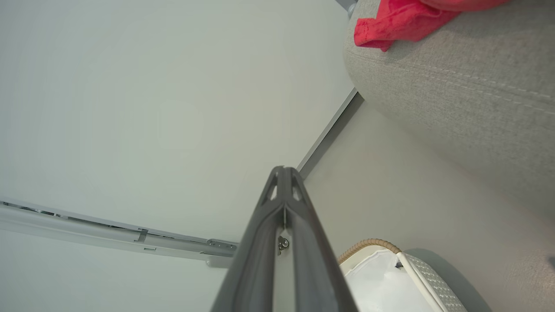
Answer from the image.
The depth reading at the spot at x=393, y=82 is 0.25 metres.
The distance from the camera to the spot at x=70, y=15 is 0.42 metres.
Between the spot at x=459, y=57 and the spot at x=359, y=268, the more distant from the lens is the spot at x=359, y=268.
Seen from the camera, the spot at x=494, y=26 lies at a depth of 0.14 metres.
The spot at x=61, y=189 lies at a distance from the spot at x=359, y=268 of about 0.86 metres.
